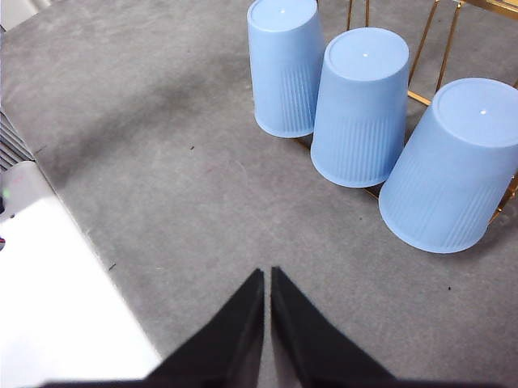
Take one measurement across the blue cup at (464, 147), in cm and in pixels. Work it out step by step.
True size ≈ 11.3 cm
Edges: (414, 246), (499, 82)
Size in pixels = √((499 − 414)² + (246 − 82)²) = 185 px
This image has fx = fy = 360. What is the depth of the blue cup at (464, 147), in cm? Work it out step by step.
Distance from the camera = focal length × true size / size in pixels = 360 × 11.3 / 185 = 22.0 cm
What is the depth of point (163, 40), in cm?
54.9
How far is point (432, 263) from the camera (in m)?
0.313
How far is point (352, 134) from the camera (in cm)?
27.1
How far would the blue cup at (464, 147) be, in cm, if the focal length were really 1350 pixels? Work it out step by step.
Distance from the camera = focal length × true size / size in pixels = 1350 × 11.3 / 185 = 82.5 cm
